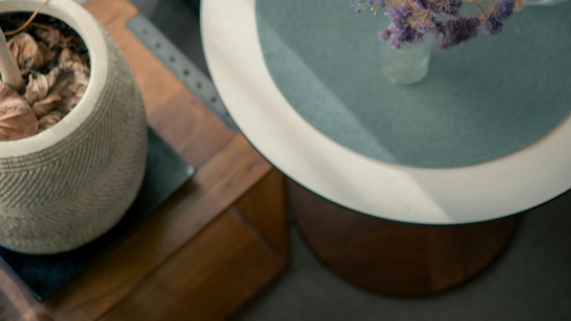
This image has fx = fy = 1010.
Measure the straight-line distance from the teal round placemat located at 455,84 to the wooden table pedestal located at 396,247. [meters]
0.385 meters
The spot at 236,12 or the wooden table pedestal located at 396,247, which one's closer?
The spot at 236,12
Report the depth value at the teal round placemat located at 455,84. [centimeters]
100.1 centimeters
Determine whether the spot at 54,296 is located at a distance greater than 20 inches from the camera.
Yes
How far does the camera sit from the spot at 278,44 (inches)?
39.7 inches
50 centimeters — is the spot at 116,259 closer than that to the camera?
No
